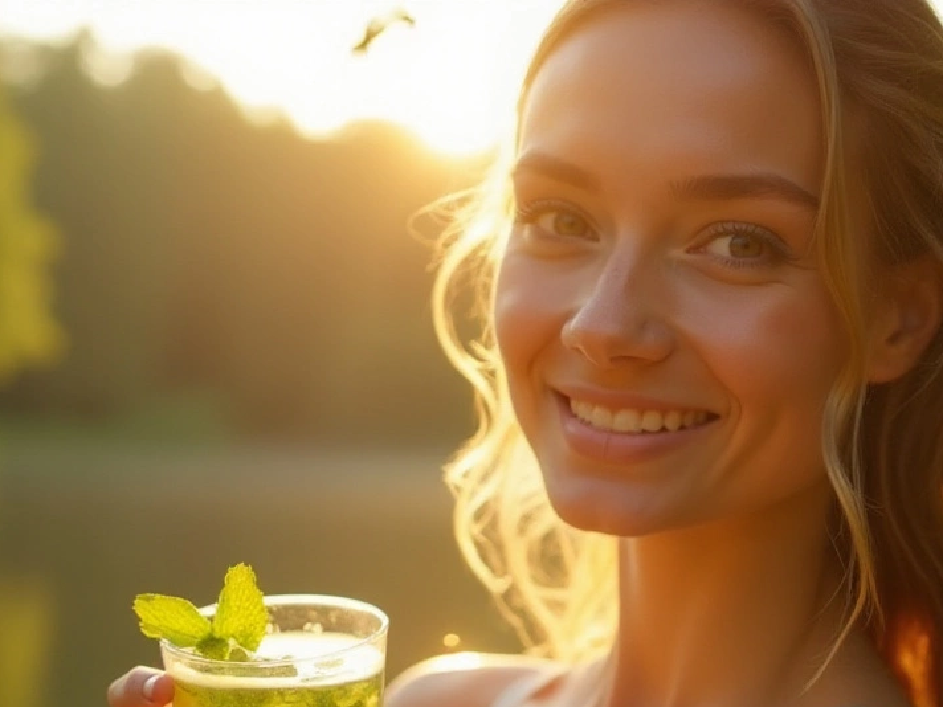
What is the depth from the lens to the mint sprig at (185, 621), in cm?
88.5
